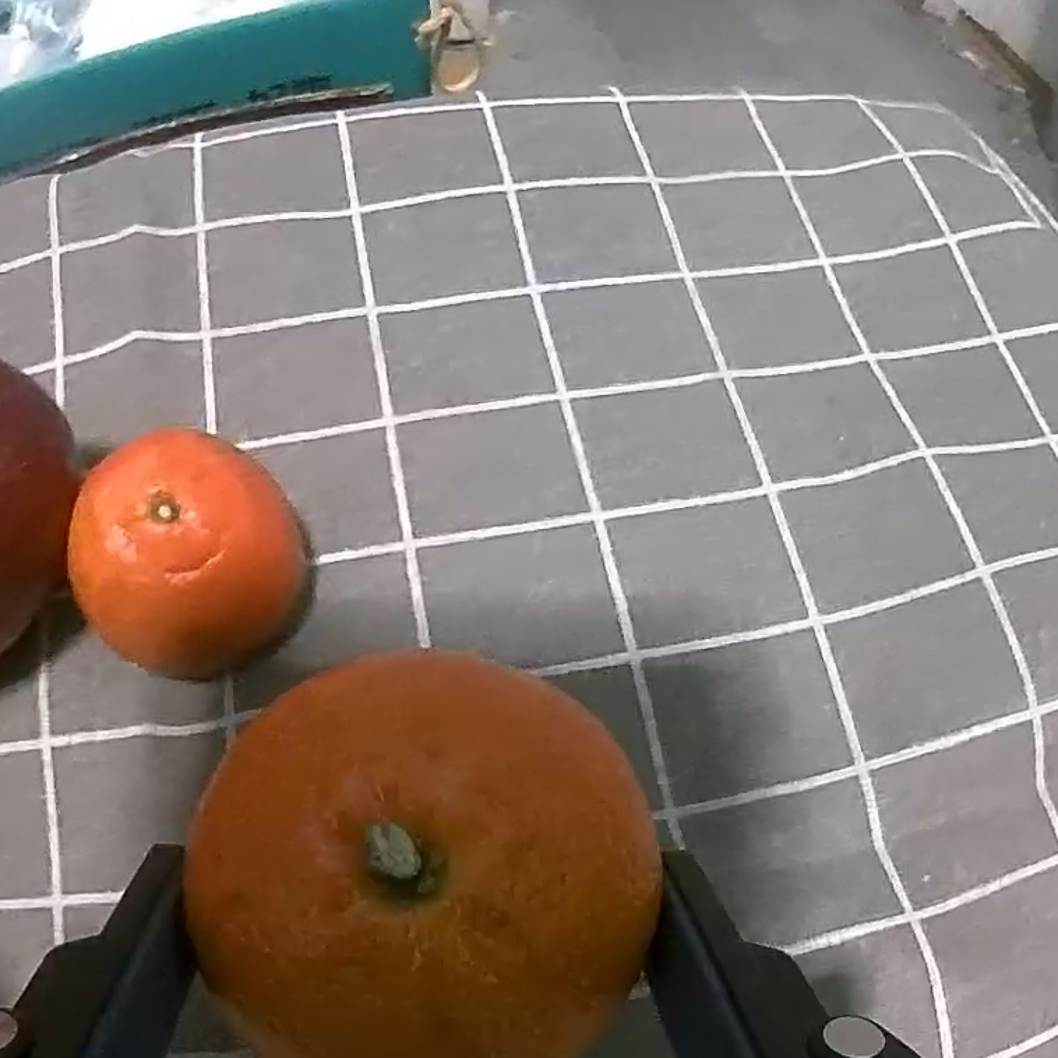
Which of the small orange seen at (186,552) or the large orange seen at (423,880) would a right-to-left scan of the image pass over first?
the large orange

If the robot collected items in top-down order as shown in the photo, which of the large orange seen at (423,880) or the small orange seen at (186,552) would be collected later?
the large orange

Suppose the robot is aiming for the small orange seen at (186,552) but is positioned above the large orange seen at (423,880) by mistake. To fix this, should it move right or left?
left

Suppose the worktop seen at (807,419) gets nudged to the left in the picture; would it end up more centred?
yes

Would swinging the camera left bring the worktop seen at (807,419) closer to the middle of the image?
no

